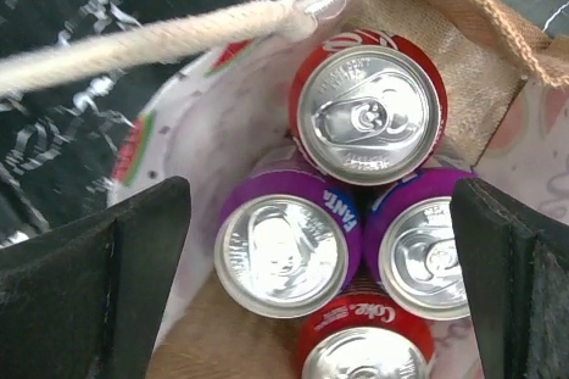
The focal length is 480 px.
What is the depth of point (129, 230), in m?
0.105
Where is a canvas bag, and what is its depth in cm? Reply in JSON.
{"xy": [219, 363], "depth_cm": 19.7}
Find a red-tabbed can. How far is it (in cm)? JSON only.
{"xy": [366, 351], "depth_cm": 20.3}
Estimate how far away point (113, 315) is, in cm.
9.7
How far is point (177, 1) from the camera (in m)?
0.288
